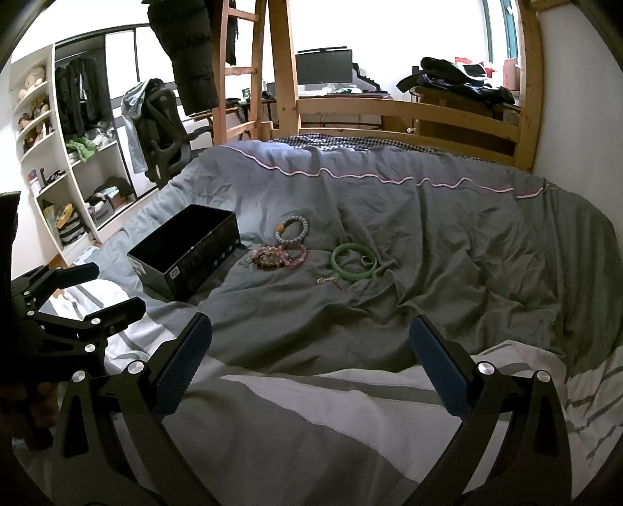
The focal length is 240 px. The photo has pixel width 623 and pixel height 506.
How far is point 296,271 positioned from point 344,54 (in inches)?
79.35

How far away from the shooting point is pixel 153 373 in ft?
0.201

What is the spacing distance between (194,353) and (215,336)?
0.648 feet

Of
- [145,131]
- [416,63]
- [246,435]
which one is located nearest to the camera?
[246,435]

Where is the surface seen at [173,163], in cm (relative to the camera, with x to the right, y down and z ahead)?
(-95.4, -61.6, 139.5)

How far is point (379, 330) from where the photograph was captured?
0.274 m

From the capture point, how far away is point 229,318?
28.7 centimetres

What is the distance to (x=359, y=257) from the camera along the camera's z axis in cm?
39.1

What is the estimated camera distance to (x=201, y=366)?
0.229 m

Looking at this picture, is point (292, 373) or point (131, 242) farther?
point (131, 242)

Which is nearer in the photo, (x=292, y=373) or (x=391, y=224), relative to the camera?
(x=292, y=373)

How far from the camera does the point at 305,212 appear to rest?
471 mm

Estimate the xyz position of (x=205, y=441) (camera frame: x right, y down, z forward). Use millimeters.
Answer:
(-64, 114, 101)

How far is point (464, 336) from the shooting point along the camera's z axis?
9.30 inches

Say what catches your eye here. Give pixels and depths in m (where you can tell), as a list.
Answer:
- bed (448, 241): 0.366 m
- green bangle (352, 263)

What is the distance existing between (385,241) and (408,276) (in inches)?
3.62

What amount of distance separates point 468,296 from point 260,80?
3.739 ft

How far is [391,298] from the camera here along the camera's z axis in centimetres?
31.0
